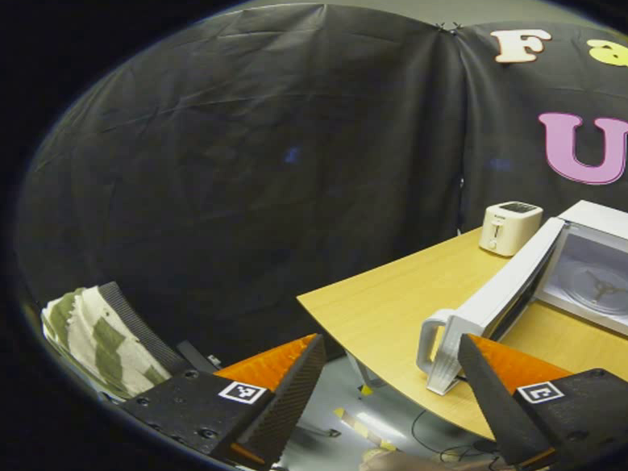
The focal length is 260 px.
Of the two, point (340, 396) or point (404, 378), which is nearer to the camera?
point (404, 378)

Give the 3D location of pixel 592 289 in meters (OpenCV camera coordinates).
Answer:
(0.521, 0.119, 0.262)

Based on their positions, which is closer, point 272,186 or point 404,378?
point 404,378

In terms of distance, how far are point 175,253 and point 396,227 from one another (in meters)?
0.671

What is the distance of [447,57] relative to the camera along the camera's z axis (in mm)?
639

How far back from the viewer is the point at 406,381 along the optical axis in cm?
30.2

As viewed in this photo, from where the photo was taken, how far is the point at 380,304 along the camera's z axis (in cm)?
49.4

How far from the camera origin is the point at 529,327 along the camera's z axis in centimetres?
32.2

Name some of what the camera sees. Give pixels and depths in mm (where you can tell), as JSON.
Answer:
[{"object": "pale wood-grain bench", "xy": [393, 299], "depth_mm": 504}, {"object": "small cream toaster", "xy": [510, 227], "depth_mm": 528}, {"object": "curved handle", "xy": [434, 343]}]

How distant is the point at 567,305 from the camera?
0.301m

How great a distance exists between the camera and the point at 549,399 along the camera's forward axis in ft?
0.131

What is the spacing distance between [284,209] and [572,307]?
730mm

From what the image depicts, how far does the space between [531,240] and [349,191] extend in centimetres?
52.9

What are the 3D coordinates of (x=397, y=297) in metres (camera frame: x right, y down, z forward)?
(0.171, 0.149, 0.508)

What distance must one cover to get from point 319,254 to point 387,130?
46.3 centimetres

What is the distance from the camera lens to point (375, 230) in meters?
0.786

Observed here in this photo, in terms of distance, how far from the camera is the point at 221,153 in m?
0.578

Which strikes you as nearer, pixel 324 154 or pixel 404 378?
pixel 404 378
